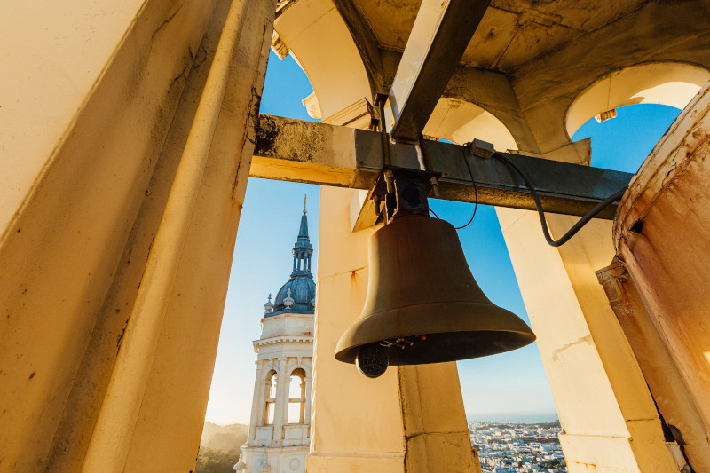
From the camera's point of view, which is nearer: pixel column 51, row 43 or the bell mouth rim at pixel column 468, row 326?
pixel column 51, row 43
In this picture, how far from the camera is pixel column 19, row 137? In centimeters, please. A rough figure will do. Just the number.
71
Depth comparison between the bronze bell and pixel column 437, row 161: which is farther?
pixel column 437, row 161
